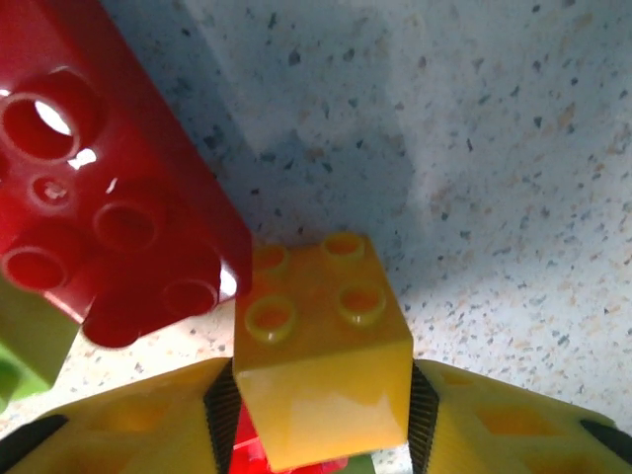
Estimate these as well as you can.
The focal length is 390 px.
How wide is the square yellow lego at (323,365) from the gripper's point of view in inches?

1.2 inches

wondering how long the square yellow lego at (323,365) is
Use inches.

1.8 inches

Depth of the square yellow lego at (323,365) from the viewer in inches?

2.6 inches

